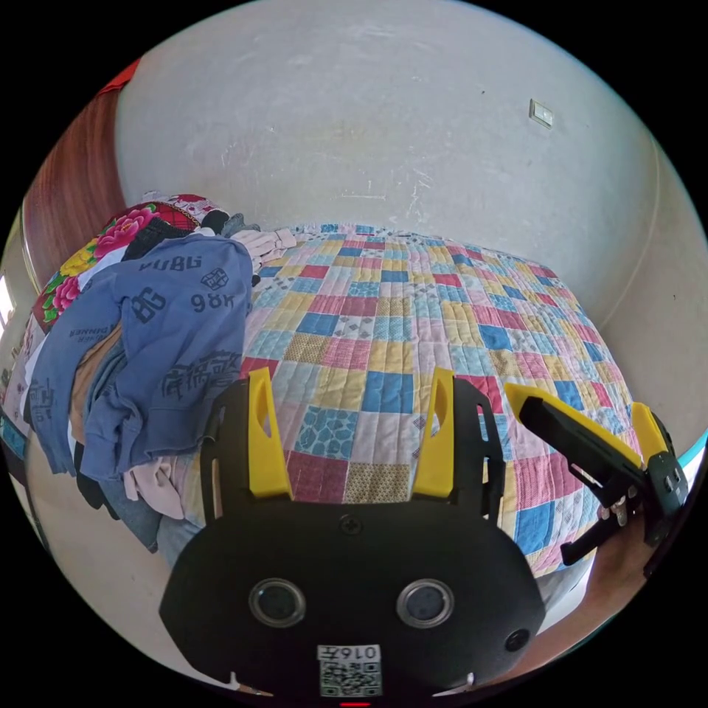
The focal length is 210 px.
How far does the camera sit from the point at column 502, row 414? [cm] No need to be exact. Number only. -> 26
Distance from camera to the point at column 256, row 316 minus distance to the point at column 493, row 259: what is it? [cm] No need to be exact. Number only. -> -20
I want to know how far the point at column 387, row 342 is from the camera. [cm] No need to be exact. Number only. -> 36
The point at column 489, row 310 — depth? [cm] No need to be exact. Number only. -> 42
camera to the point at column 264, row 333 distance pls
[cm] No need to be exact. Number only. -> 38
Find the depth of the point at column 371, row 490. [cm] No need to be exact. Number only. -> 21
